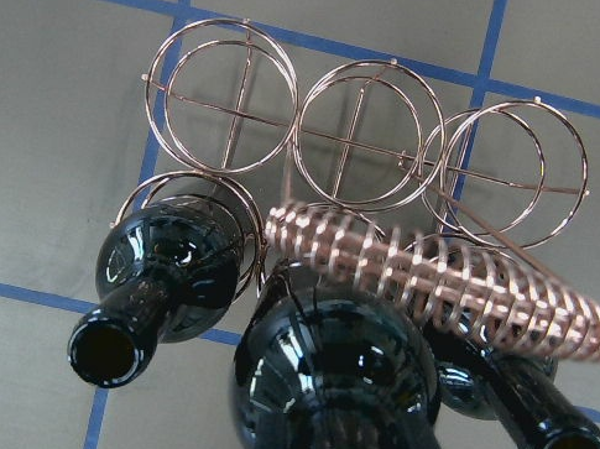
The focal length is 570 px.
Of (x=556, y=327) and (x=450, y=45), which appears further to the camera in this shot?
(x=450, y=45)

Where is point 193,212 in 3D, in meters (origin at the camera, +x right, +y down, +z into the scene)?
(-0.053, -0.006, 0.287)

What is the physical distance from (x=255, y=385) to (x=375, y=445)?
0.203ft

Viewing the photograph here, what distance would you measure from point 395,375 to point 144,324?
0.095 meters

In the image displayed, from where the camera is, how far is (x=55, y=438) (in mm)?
454

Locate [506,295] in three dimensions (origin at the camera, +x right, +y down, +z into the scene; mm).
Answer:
(80, 27, 221)

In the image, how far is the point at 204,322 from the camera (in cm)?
27.8

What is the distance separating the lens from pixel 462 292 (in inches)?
8.61

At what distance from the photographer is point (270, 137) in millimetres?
441

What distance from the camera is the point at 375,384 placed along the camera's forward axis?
0.171 m

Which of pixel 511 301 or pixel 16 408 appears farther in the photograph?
pixel 16 408

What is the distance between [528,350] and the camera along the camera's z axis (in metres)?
0.226

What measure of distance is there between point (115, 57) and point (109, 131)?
0.056m

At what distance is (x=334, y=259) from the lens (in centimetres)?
21.7

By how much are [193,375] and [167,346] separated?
3.1 centimetres

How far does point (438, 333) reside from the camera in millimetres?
260

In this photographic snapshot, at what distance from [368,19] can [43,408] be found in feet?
1.299

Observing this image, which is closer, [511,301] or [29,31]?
[511,301]

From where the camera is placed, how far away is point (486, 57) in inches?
17.35

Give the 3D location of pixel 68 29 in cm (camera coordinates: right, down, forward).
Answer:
(-17.4, -14.7, 43.2)

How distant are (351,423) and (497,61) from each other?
1.219ft
